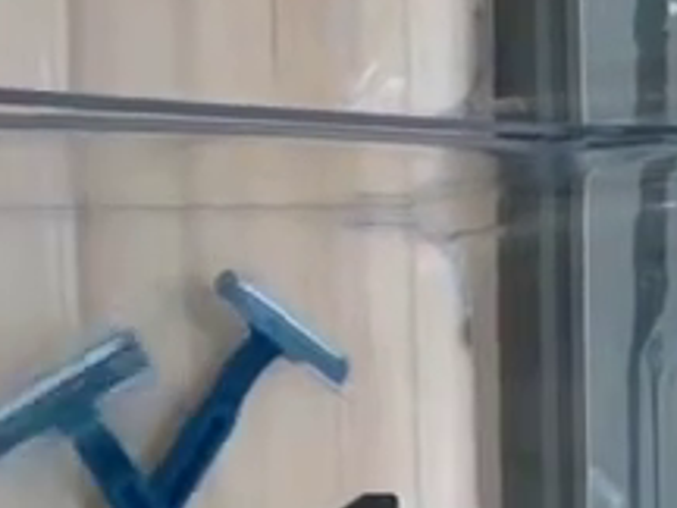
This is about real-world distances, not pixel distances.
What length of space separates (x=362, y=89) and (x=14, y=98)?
94 millimetres

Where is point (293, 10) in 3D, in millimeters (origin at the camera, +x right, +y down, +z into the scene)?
(-11, -64, 284)

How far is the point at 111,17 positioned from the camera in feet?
0.846

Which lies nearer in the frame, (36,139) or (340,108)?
(36,139)

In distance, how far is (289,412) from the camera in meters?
0.278

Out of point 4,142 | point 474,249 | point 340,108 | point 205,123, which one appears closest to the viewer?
point 4,142

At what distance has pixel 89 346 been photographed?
0.822ft

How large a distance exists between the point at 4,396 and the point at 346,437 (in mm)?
93

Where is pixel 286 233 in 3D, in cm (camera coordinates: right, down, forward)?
(-1.3, -0.5, 28.1)

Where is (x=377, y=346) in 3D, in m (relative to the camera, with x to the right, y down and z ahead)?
(0.012, 0.027, 0.293)

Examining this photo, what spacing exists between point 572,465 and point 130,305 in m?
0.134

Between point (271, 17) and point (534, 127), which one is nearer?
point (271, 17)

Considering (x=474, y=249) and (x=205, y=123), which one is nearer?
(x=205, y=123)

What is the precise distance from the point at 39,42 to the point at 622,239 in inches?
5.99

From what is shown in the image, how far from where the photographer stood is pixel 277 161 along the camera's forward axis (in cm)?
28.0

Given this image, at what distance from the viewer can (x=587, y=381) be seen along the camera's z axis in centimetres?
28.6

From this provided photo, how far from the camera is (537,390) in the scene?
0.302 metres

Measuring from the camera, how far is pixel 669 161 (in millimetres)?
251

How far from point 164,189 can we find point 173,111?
0.065ft

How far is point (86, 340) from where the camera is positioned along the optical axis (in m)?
0.250

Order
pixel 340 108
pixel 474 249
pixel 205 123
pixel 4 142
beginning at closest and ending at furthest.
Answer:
pixel 4 142, pixel 205 123, pixel 340 108, pixel 474 249

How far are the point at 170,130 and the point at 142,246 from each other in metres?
0.030

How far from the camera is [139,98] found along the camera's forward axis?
261mm
